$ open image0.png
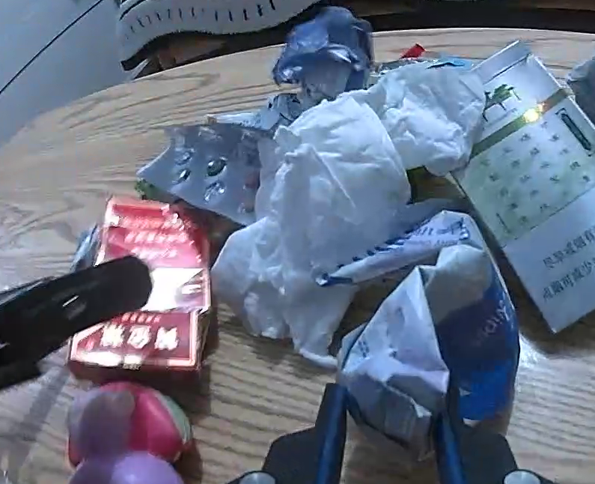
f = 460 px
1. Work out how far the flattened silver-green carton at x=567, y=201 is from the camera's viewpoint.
14cm or so.
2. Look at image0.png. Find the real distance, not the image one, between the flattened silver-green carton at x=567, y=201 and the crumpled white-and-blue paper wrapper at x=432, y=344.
About 8cm.
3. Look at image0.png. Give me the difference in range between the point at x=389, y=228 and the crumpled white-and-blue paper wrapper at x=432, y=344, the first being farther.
The point at x=389, y=228 is farther by 5cm.
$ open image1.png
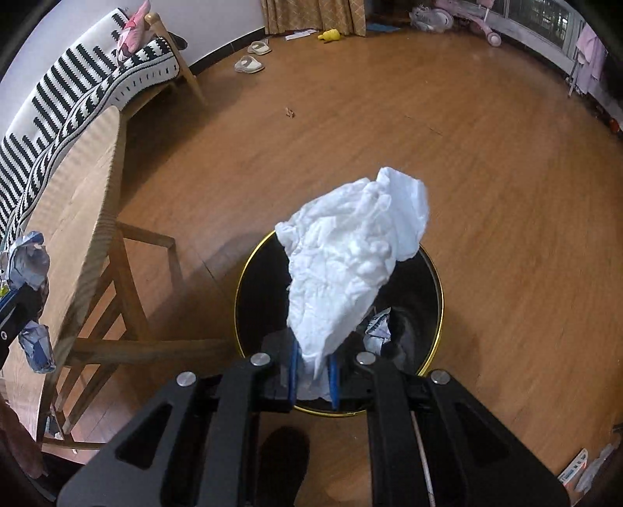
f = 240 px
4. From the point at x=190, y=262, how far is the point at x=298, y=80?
It comes to 90cm.
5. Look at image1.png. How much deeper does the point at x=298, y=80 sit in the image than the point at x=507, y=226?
The gap is 40cm.
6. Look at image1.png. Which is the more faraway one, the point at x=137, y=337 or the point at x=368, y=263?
It's the point at x=137, y=337.
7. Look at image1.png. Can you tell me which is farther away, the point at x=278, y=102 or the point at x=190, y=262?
The point at x=278, y=102 is farther.
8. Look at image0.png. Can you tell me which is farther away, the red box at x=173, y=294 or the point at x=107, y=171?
It would be the point at x=107, y=171.
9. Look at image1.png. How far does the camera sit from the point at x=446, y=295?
I'd estimate 46cm.
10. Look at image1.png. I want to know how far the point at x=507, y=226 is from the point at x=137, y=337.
They're about 87cm apart.
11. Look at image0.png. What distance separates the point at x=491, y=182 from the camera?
It's 15cm away.
